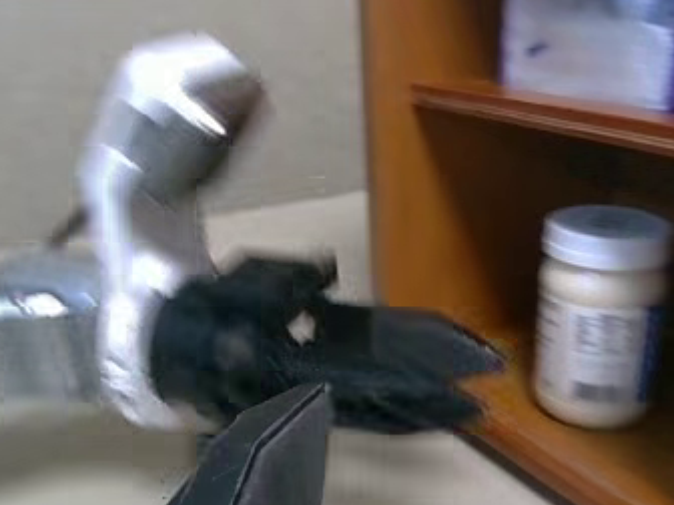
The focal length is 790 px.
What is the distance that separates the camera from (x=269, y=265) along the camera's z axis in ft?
0.992

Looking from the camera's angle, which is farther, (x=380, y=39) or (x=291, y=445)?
(x=380, y=39)

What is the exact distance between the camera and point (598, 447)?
324mm

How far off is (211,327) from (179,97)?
78 millimetres

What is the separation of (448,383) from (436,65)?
183mm

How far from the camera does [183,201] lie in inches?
11.94

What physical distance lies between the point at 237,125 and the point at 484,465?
18.5cm

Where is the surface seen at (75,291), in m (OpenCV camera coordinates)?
(-0.095, 0.015, 0.302)

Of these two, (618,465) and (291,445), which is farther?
(618,465)

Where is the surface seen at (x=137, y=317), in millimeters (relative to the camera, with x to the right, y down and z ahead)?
(-70, 24, 289)

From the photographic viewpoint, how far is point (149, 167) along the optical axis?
0.943 ft

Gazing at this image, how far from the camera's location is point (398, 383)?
0.848 ft

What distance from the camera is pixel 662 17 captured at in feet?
0.938

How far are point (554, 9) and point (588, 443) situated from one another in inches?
7.28

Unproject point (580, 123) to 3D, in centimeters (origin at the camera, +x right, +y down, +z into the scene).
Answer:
(9.2, -4.9, 29.4)

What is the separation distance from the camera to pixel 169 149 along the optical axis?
284mm

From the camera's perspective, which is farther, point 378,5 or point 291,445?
point 378,5

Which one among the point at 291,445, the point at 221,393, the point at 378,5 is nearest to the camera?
the point at 291,445

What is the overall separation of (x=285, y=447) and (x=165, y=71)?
21.0cm

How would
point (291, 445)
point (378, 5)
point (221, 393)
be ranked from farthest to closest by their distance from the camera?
1. point (378, 5)
2. point (221, 393)
3. point (291, 445)

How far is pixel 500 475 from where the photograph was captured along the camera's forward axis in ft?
1.125

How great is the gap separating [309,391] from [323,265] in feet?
0.686

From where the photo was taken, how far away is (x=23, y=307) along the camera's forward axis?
11.67 inches
